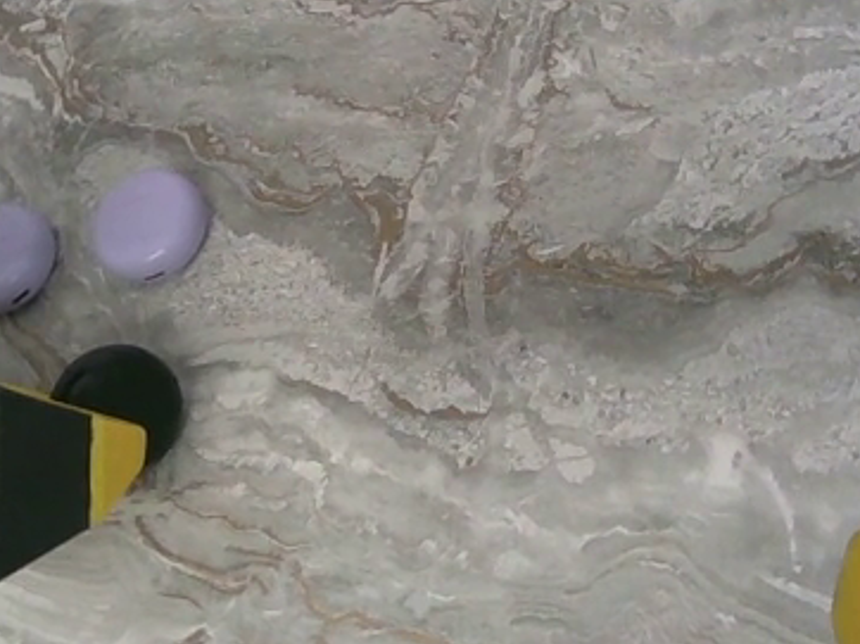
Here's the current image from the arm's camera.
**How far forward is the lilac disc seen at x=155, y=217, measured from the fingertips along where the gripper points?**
about 27.3cm

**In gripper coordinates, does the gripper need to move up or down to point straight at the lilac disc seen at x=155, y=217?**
down

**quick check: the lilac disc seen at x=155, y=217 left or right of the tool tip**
left

